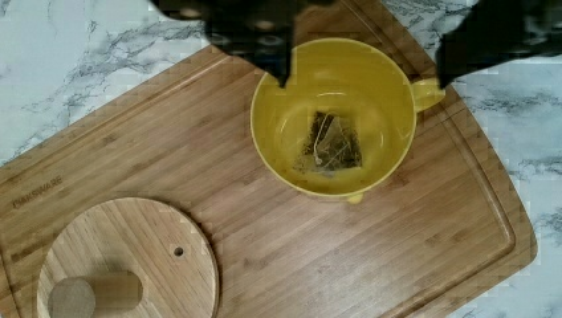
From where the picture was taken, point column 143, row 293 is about 310 mm away.
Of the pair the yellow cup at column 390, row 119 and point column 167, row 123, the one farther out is point column 167, row 123.
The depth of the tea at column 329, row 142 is 330 mm.
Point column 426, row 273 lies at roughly 316 mm from the camera.
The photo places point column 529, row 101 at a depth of 345 mm.
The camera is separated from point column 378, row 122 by 327 mm.
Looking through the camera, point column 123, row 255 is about 317 mm away.
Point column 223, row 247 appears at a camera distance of 334 mm.
